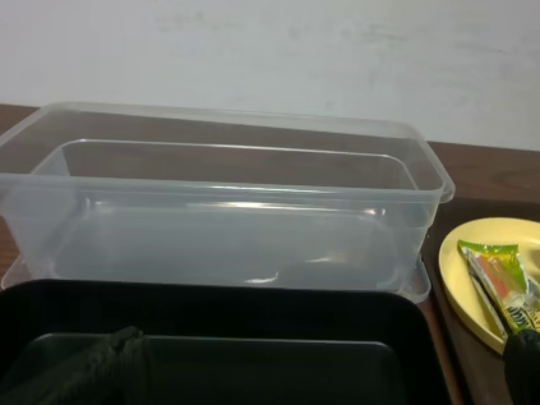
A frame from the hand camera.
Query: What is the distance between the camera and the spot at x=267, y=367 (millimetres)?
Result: Approx. 269mm
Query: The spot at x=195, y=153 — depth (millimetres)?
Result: Approx. 390mm
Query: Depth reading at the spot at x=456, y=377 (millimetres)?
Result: Approx. 261mm
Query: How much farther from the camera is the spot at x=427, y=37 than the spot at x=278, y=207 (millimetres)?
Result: Approx. 242mm
